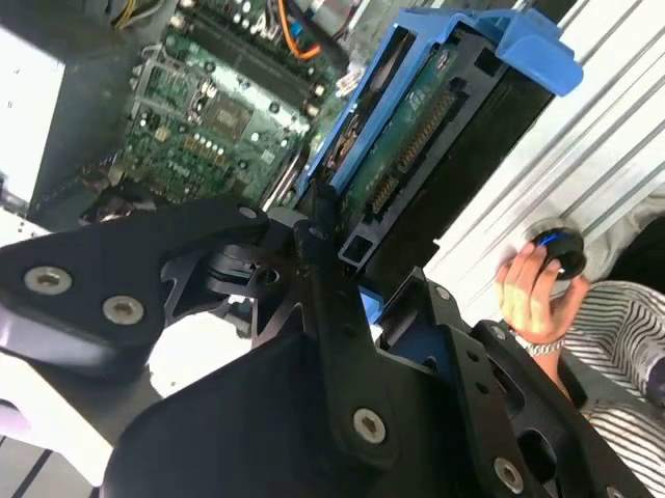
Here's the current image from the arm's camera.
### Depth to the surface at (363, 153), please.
~5.6 inches.

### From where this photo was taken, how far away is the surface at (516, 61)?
~3.6 inches.

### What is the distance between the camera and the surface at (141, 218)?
~3.5 inches.

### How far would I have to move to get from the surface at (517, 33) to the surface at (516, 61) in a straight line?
~0.2 inches.

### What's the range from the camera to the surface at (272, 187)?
~15.9 inches.

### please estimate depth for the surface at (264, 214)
~4.4 inches.

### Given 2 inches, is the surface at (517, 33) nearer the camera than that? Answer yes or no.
No.

